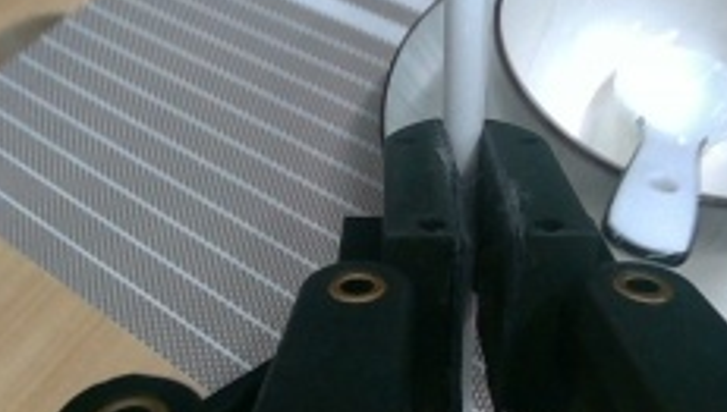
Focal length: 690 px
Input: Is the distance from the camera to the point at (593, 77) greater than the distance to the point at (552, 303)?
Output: Yep
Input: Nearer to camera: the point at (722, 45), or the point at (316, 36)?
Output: point at (722, 45)
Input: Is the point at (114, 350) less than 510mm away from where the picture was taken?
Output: Yep
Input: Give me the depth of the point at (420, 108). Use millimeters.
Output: 235
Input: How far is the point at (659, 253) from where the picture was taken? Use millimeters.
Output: 126
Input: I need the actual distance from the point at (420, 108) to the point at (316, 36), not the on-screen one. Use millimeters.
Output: 78
